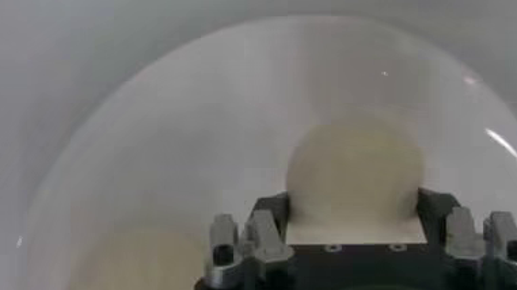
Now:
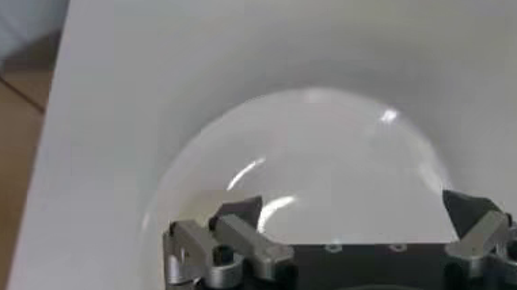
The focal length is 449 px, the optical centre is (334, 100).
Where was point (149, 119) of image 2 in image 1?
[0, 107]
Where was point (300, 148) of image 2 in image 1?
[280, 117]
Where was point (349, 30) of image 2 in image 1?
out of view
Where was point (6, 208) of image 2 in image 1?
out of view
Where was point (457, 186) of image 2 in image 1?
out of view
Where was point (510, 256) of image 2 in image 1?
on the gripper
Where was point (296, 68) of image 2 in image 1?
out of view
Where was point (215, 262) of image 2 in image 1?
on the gripper
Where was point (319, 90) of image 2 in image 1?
[297, 10]
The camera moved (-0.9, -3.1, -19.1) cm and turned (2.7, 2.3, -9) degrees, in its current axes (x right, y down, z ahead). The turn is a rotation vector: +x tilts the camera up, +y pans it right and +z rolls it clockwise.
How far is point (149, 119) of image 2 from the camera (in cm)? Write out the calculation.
Same point in image 1: (0, 107)
Lens distortion: small
Corrected for the turn = (0, 107) rotated by (-2.7, -2.3, 9) degrees = (-27, 73)
Parallax in x = -27 - 149 = -176 px
Pixels from centre = -27 - 334 = -361 px
Depth = (focal length * move right - pixels from centre * move ahead) / parallax = (449 * (-0.9) - (-361) * (-19.1)) / (-176) = (-404.1 - 6895.1) / (-176) = -7299.2 / (-176) = 41.5 cm
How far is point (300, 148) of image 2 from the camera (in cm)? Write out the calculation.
Same point in image 1: (280, 117)
Lens distortion: small
Corrected for the turn = (280, 117) rotated by (-2.7, -2.3, 9) degrees = (258, 128)
Parallax in x = 258 - 300 = -42 px
Pixels from centre = 258 - 334 = -76 px
Depth = (focal length * move right - pixels from centre * move ahead) / parallax = (449 * (-0.9) - (-76) * (-19.1)) / (-42) = (-404.1 - 1451.6) / (-42) = -1855.7 / (-42) = 44.2 cm
